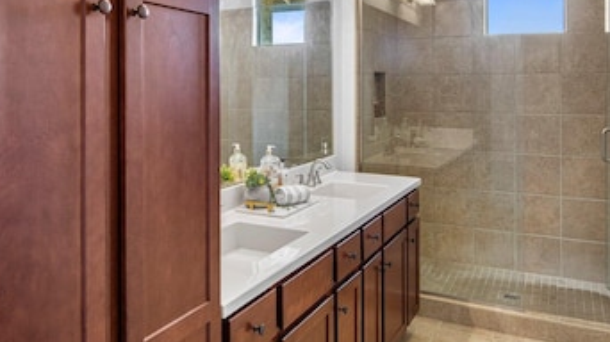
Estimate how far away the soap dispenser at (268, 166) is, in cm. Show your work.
Edge pixels: (272, 144), (272, 187)
Physical size: about 19.4 cm
Size in the image = 187 - 144 = 43 px
Focal length: about 560 px
Distance = focal length * physical size / size in the image = 560 * 19.4 / 43 = 252.7 cm
